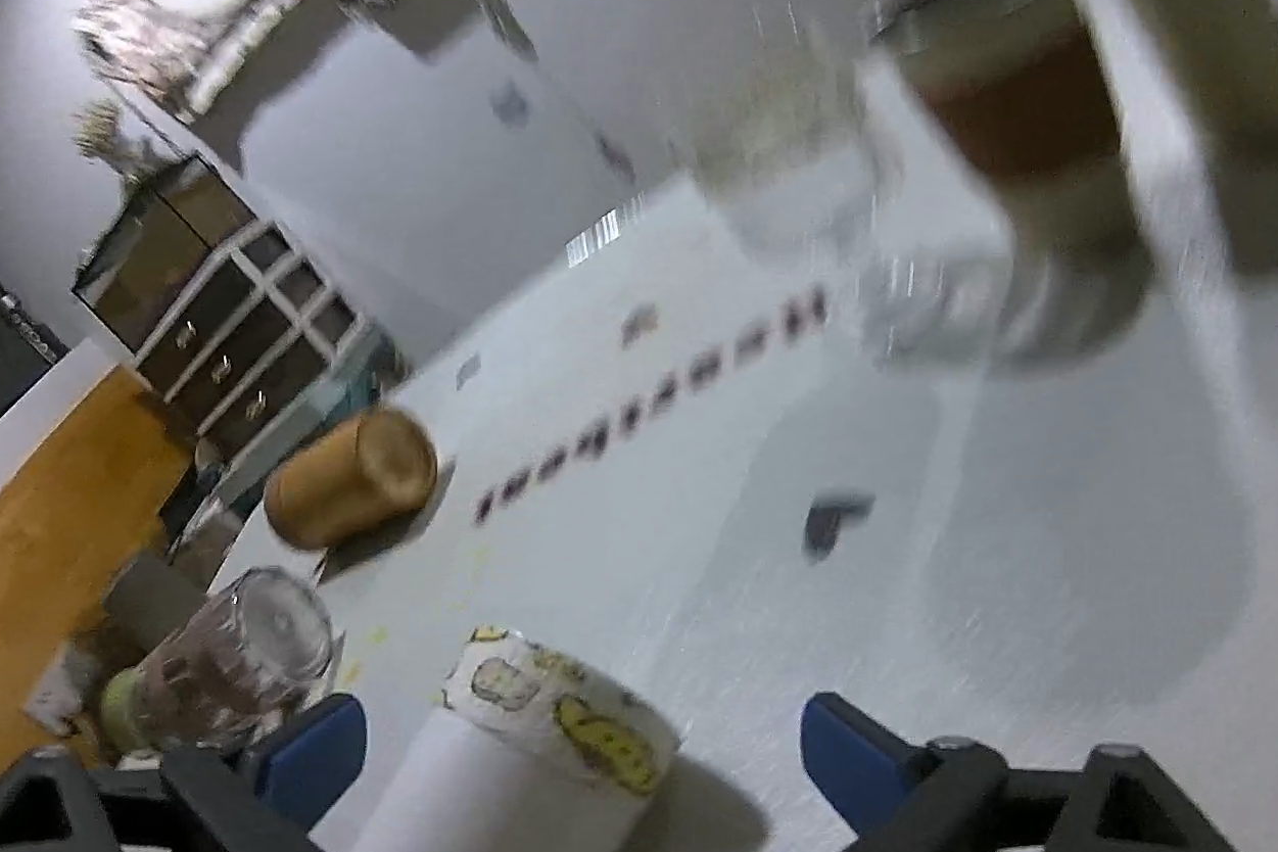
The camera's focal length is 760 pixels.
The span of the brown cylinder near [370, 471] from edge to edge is 0.068 metres.
